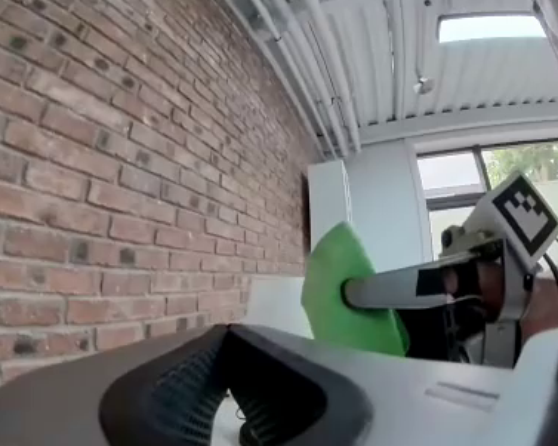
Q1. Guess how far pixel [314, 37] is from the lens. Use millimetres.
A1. Looks like 1623 millimetres.

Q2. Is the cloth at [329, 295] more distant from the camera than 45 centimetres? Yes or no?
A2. no

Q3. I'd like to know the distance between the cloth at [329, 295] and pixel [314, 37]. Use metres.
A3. Roughly 2.209 metres in a straight line.

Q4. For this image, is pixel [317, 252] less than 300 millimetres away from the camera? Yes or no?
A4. yes

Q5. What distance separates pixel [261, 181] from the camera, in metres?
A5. Depth: 1.076 metres.

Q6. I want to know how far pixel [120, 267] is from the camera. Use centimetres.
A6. It's roughly 39.0 centimetres from the lens.

